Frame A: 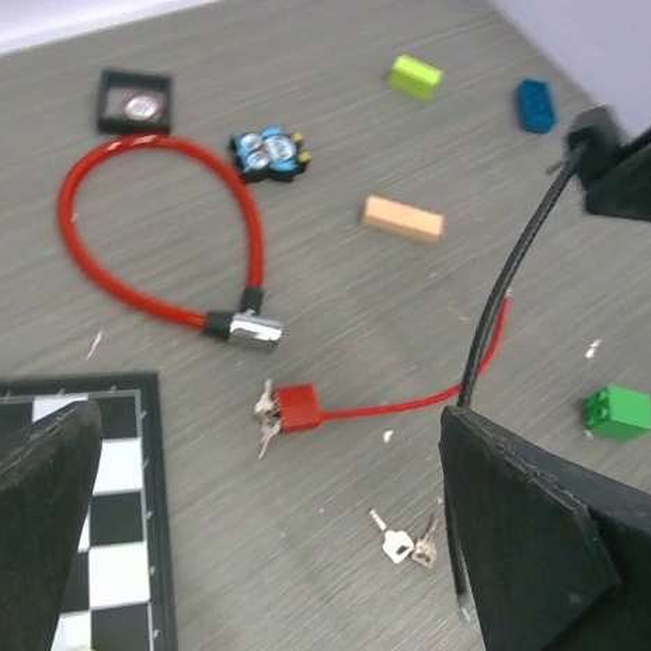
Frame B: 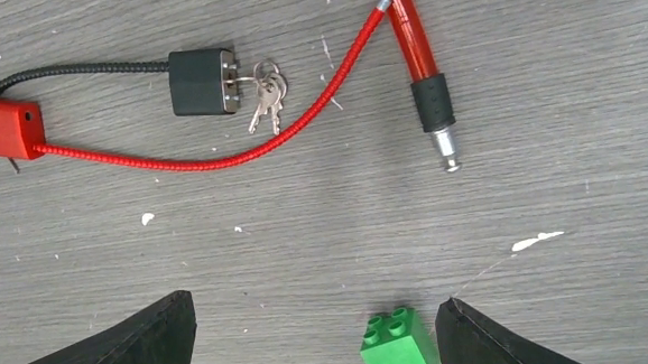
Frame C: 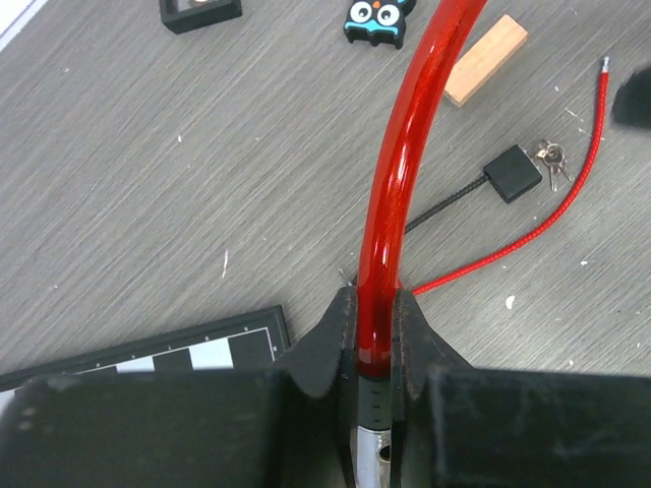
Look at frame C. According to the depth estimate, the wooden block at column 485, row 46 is 0.34 meters from the camera.
